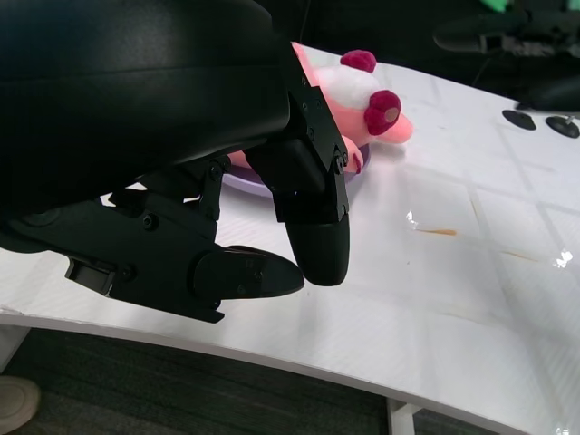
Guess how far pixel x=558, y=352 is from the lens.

281 millimeters from the camera.

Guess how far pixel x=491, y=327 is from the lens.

282 millimeters from the camera.

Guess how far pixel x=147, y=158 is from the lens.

66 millimeters from the camera.

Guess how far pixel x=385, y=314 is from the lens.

266 millimeters from the camera.

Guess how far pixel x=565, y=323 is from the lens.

304 millimeters from the camera.

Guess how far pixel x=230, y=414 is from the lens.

808 millimeters from the camera.

